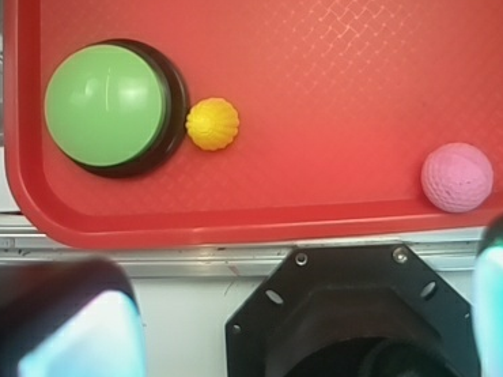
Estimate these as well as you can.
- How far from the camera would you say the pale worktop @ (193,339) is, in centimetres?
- 28.8 centimetres
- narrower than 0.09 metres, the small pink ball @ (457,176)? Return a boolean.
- true
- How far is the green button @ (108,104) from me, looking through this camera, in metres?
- 0.254 metres
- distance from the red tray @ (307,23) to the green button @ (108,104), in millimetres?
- 132 millimetres
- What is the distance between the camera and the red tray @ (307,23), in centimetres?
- 29.4 centimetres
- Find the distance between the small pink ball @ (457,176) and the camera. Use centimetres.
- 26.2 centimetres
